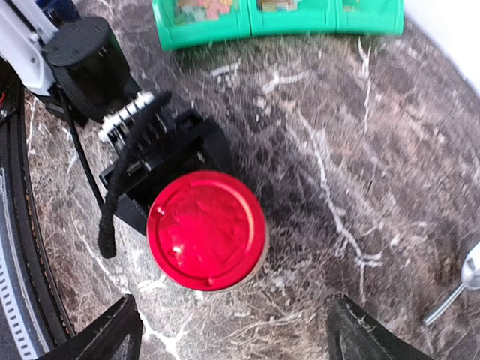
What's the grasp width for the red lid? 6.1 centimeters
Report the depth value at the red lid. 12.9 centimeters
